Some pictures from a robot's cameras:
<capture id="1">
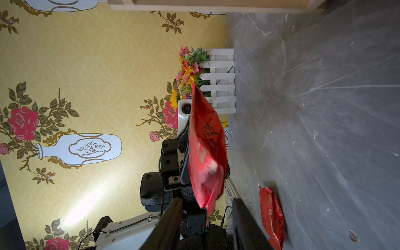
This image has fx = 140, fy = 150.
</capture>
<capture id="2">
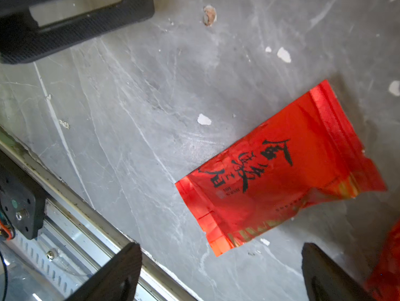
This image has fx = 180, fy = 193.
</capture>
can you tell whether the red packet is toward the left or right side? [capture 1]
right

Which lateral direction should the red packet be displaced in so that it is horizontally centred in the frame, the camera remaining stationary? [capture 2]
left

